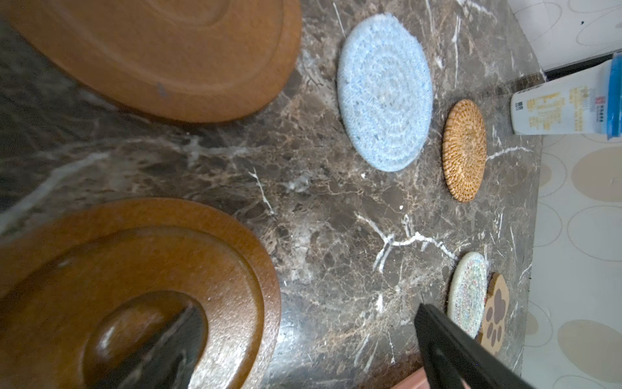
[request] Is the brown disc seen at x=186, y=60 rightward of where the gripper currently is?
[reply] no
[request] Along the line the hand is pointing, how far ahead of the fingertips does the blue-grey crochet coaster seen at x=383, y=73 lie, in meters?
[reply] approx. 0.114m
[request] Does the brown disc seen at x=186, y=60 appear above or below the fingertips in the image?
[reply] above
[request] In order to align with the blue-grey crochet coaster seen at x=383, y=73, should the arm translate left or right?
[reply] right
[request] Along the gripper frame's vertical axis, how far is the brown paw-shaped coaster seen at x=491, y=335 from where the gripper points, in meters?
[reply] 0.236m down
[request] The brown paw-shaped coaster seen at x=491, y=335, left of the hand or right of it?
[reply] right
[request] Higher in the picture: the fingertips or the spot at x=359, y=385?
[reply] the fingertips
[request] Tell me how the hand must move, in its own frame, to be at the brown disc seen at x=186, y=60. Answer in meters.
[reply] 0.048m left / 0.093m up / 0.037m forward
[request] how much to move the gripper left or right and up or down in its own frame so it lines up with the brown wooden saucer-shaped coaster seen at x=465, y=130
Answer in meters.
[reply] 0.174m right / 0.038m up
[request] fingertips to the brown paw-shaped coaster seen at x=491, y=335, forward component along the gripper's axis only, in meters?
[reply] approx. 0.139m
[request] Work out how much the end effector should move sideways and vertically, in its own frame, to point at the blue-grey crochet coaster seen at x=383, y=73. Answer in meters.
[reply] 0.054m right / 0.090m up
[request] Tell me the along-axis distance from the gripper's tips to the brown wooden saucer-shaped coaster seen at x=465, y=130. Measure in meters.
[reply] approx. 0.182m
